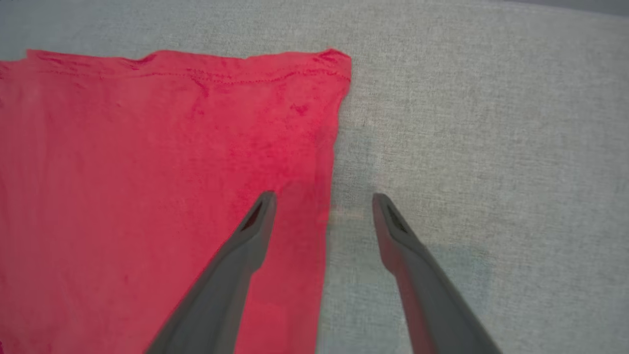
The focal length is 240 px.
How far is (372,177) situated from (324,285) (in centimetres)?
7.4

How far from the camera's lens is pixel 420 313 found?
6.2 cm

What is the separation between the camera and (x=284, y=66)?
152 millimetres

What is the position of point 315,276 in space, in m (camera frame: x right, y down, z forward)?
(0.001, 0.063, 0.151)

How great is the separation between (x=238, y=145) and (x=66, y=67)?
0.152 meters

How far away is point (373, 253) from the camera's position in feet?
0.482

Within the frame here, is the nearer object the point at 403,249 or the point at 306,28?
the point at 403,249

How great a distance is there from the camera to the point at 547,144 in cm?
13.7

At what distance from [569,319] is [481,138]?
0.404 ft

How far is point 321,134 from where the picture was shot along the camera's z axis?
0.483 feet

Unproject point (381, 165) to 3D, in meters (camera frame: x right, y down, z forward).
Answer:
(0.041, -0.006, 0.147)

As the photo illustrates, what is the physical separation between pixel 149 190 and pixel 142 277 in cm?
5.6

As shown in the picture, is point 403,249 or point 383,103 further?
point 383,103

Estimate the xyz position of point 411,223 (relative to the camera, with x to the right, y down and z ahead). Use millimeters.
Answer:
(59, 29, 144)

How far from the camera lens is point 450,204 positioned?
0.467ft

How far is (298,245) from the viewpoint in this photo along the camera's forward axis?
150mm

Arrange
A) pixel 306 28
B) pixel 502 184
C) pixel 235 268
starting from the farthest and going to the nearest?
pixel 306 28 → pixel 502 184 → pixel 235 268

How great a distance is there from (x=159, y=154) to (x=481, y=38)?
21.6 centimetres

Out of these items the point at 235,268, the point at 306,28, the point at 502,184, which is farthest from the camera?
the point at 306,28

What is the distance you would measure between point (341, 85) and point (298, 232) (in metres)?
0.096

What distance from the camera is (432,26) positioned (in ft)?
0.493

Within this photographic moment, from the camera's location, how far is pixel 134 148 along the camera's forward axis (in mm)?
156

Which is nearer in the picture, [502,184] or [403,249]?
[403,249]
